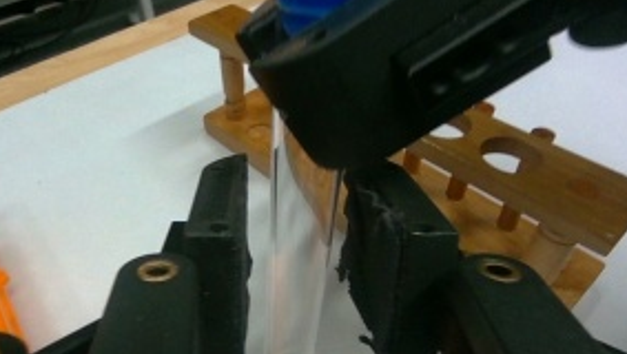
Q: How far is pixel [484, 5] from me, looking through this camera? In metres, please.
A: 0.071 metres
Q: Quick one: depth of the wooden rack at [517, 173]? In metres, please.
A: 0.188 metres
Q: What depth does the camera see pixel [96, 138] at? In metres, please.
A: 0.336 metres
